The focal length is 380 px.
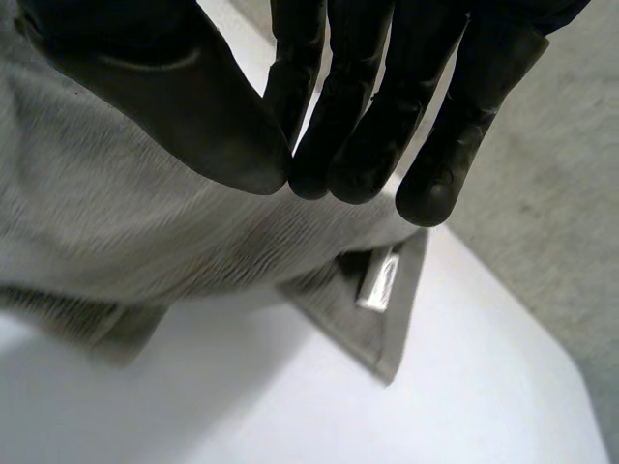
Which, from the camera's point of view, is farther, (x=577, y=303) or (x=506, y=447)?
(x=577, y=303)

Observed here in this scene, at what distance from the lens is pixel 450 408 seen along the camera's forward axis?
11.30 inches

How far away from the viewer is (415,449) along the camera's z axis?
238 mm

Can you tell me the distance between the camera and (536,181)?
558 mm

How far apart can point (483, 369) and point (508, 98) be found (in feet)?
1.289

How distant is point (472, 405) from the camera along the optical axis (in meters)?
0.310

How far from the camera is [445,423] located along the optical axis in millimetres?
270

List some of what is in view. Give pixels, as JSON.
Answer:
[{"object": "small white sewn-in label", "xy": [380, 281]}]

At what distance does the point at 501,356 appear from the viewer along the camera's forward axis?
16.40 inches

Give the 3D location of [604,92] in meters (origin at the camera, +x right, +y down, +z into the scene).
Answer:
(0.394, -0.180, 0.497)

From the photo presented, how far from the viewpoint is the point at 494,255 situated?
61.1cm

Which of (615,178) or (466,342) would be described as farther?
(615,178)

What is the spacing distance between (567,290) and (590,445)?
0.227 meters

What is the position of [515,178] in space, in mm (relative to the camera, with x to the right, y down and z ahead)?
(314, -76, 570)

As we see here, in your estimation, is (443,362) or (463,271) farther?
(463,271)

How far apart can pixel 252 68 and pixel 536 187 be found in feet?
1.499

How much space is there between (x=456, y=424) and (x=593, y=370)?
0.462 meters

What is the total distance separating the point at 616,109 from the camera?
49.6 cm
